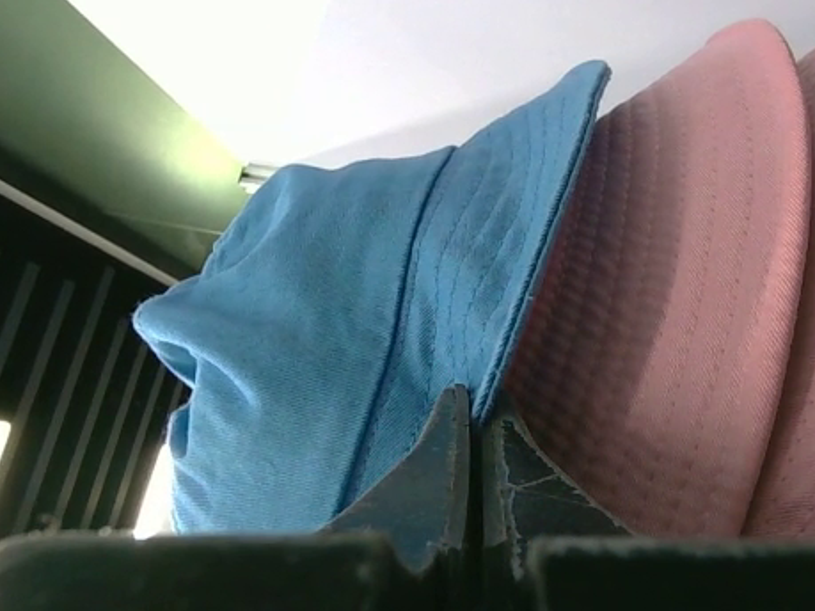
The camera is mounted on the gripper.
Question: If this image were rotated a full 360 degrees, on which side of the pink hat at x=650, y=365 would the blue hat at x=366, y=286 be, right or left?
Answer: Left

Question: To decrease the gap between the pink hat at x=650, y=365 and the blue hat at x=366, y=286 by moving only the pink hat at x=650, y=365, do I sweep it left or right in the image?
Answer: Left

